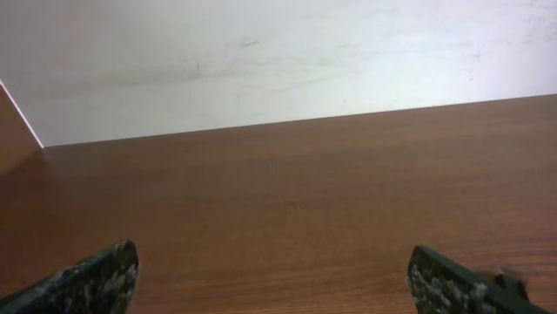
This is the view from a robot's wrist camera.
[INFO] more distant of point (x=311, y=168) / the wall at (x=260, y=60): the wall at (x=260, y=60)
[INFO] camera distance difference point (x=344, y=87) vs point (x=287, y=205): 21 cm
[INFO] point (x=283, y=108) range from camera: 61 cm
